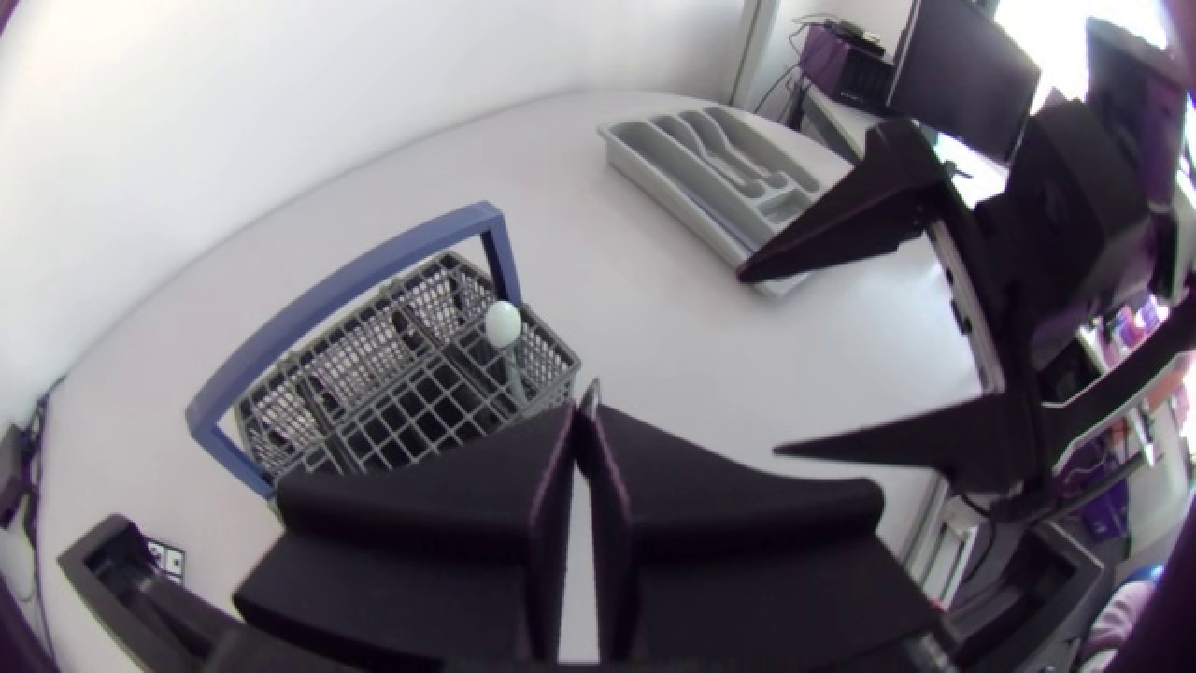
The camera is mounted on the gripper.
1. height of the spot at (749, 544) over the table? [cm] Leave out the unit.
31.0
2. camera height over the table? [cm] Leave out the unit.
35.4
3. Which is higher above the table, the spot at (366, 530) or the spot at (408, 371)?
spot at (366, 530)
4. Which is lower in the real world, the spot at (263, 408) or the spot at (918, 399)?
spot at (918, 399)
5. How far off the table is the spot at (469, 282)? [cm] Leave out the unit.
11.8
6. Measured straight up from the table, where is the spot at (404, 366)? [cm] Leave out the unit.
11.3
